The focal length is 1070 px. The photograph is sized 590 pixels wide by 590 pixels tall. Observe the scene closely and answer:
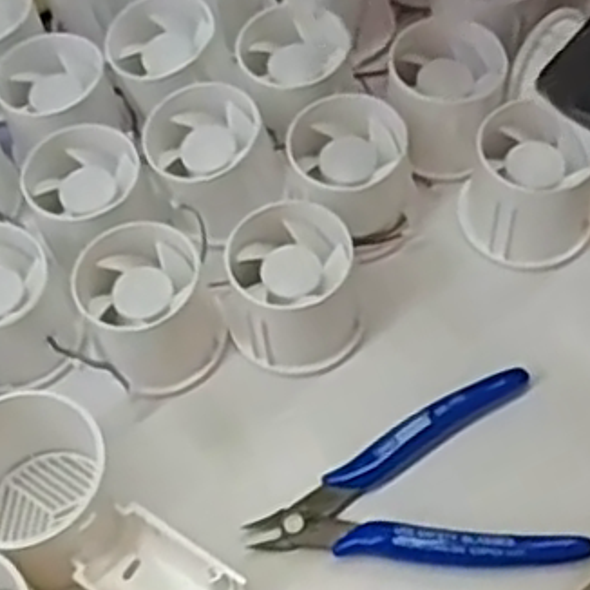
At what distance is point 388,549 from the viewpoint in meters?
0.397

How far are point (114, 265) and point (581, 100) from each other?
19.4cm

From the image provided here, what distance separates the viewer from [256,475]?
42.0 cm

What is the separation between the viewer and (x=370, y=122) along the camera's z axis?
0.462 meters

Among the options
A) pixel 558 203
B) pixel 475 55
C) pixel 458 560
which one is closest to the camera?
pixel 458 560

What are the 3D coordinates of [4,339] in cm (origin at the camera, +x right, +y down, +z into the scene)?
(-11.5, 1.8, 42.5)

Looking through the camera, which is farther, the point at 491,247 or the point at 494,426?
the point at 491,247

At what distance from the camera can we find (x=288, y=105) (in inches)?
18.77

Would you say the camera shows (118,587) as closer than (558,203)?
Yes

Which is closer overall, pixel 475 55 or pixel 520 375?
pixel 520 375

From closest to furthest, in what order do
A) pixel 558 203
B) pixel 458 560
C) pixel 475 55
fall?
pixel 458 560
pixel 558 203
pixel 475 55

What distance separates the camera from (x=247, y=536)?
407mm

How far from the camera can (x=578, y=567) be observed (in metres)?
0.393

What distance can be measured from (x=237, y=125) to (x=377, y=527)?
0.601 feet

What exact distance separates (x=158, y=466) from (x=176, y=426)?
0.019m

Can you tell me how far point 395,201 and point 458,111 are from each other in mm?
47

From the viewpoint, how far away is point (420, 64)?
484 mm

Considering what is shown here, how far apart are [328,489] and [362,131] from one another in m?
0.155

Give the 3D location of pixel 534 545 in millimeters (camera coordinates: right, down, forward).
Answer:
(88, 92, 392)

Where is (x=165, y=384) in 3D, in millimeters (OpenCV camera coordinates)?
(-54, 37, 446)

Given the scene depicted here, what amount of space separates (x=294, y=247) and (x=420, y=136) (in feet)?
0.283

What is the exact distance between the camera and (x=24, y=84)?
49.3 cm

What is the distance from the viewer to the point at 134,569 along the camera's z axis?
401 mm
